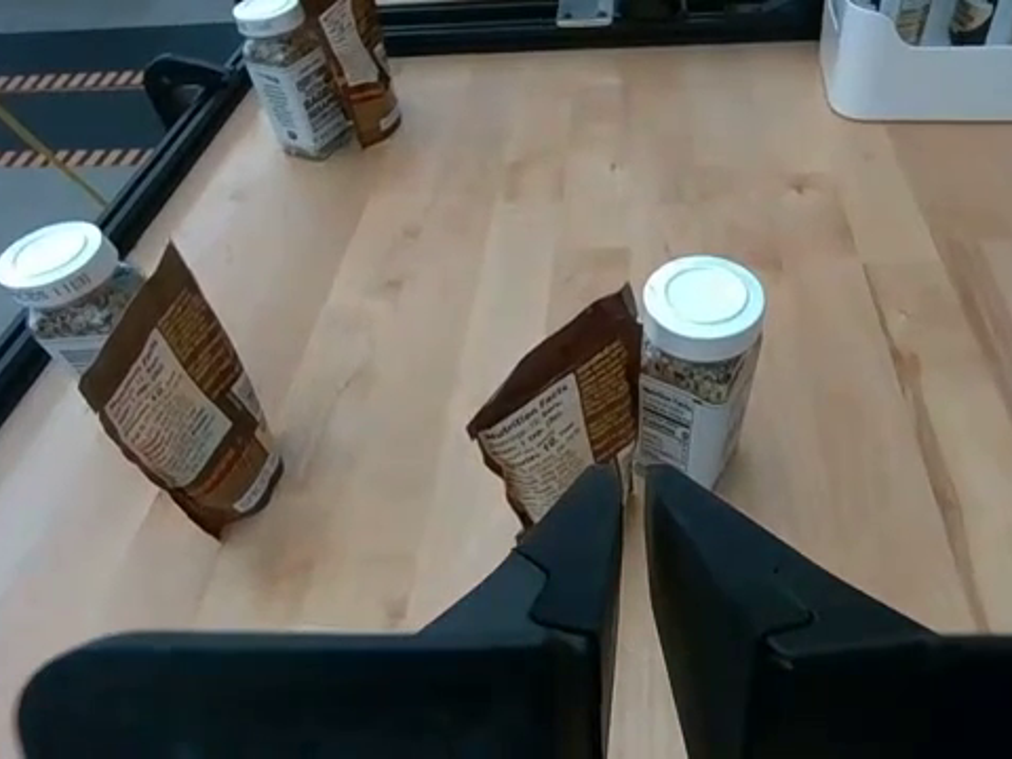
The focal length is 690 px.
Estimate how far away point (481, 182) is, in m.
0.492
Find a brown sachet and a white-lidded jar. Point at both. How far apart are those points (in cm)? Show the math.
Brown sachet: at (167, 388), depth ~ 27.3 cm
White-lidded jar: at (701, 306), depth ~ 24.6 cm
Offset across the image ~ 21.1 cm
Depth offset = 27.3 - 24.6 = 2.7 cm
Straight-line distance = sqrt(offset across the image**2 + depth offset**2) = sqrt(21.1**2 + 2.7**2) = 21.3 cm
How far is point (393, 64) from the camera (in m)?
0.623
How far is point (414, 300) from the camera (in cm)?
41.7
